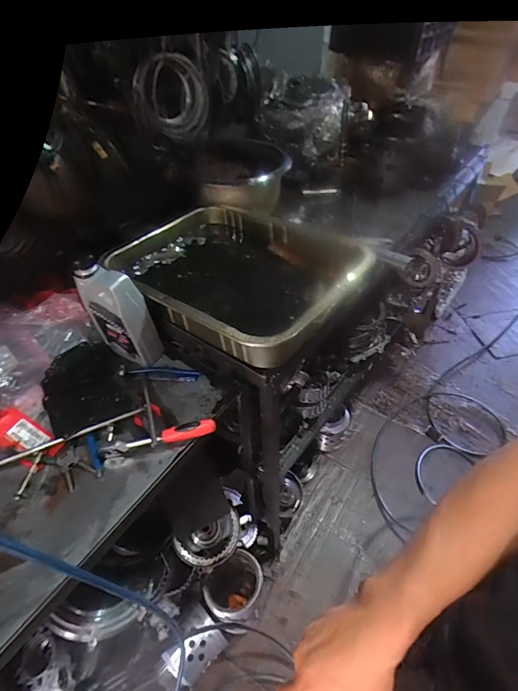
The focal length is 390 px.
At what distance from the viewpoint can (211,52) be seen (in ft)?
3.289

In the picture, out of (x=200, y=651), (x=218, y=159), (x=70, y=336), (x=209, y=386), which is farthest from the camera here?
(x=218, y=159)

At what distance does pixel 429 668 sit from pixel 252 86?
4.439 feet

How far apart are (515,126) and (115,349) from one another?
2.291 meters

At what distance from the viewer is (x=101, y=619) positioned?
72.8cm

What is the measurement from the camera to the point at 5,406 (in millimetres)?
723

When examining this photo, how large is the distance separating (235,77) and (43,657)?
4.651 ft

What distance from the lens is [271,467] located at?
96.3cm

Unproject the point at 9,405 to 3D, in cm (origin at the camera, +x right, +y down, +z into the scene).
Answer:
(-46.5, 11.2, 72.6)

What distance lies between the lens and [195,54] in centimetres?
91.1

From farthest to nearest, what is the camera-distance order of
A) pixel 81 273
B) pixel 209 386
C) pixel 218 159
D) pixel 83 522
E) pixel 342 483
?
pixel 342 483
pixel 218 159
pixel 209 386
pixel 81 273
pixel 83 522

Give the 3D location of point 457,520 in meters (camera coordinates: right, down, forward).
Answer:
(0.177, 0.156, 0.348)

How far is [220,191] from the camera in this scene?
101.3 cm

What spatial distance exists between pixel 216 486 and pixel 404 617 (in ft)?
1.892

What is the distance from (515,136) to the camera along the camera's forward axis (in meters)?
2.031

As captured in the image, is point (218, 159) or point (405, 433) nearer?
point (218, 159)

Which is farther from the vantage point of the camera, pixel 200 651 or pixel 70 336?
pixel 200 651

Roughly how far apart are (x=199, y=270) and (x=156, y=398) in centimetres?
31.1

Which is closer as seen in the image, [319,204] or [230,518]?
[230,518]

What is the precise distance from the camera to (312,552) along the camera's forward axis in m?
1.260

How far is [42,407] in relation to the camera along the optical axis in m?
0.733

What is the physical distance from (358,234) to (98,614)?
1126mm

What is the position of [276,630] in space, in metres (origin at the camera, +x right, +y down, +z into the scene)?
(0.051, 0.823, 1.126)
